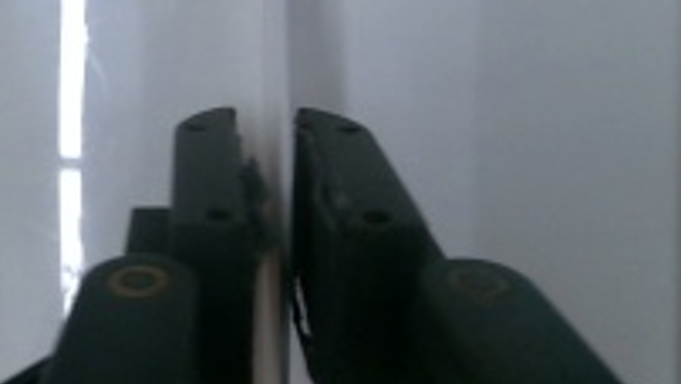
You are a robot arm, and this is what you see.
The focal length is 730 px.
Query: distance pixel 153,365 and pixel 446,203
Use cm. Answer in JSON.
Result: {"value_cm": 13.7}
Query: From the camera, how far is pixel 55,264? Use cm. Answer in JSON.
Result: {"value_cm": 18.4}
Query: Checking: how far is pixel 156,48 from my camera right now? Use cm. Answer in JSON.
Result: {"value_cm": 18.4}
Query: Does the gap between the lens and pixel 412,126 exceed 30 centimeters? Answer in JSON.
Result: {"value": false}
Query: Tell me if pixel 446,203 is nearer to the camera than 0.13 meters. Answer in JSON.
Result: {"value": false}
